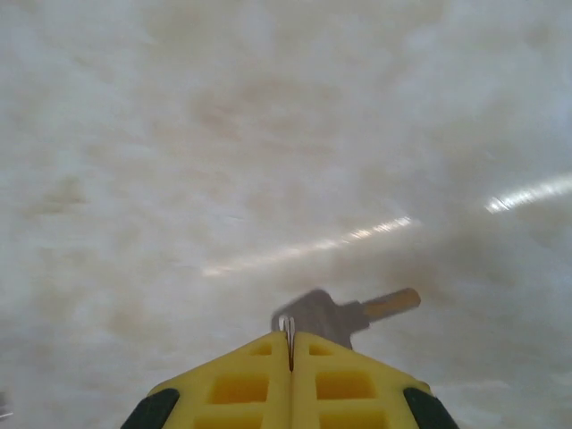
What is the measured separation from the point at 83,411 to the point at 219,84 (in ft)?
0.938

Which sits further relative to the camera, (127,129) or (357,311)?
(127,129)

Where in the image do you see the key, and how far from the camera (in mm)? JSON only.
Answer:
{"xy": [344, 312], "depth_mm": 204}

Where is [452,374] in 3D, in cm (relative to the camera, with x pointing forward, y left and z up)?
(18.3, -8.8, -8.2)

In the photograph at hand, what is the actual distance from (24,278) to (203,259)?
19.7 cm

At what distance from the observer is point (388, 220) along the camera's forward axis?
19.4 centimetres

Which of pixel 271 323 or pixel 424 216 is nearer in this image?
pixel 424 216

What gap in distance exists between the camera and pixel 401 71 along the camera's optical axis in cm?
18.9

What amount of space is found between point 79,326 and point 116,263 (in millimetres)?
71

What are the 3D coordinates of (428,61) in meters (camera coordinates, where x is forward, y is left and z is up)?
(0.184, -0.075, 0.083)

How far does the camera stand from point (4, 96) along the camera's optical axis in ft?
1.046

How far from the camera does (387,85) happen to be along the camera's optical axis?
192mm

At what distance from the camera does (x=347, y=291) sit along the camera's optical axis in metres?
0.203

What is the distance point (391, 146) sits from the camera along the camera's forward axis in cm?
19.2

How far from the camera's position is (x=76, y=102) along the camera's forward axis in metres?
0.284

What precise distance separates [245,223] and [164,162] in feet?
0.256

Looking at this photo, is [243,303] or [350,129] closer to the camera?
[350,129]

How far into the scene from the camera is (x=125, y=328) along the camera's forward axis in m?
0.270
